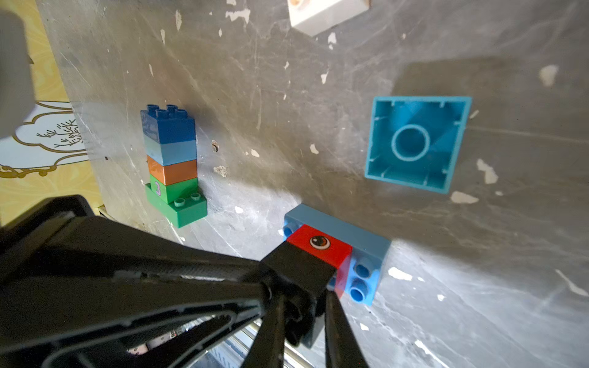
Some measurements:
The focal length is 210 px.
If you stretched a string from point 283,327 straight to the black brick at 300,271, how long would it be? I need it in mm. 20
Less than 40 mm between the lens and the black brick at 300,271? Reply YES or NO. NO
Quick one: depth of point 379,248? I need it in mm. 102
Point 283,327 is less than 50 mm from camera, true? Reply YES or NO. NO
Give the depth of point 67,12 relative to the camera. I need it in mm. 228
Does the gap between the lens and point 480,98 exceed 200 mm? Reply YES or NO. NO
i need the depth for point 165,36
I need it in mm. 153
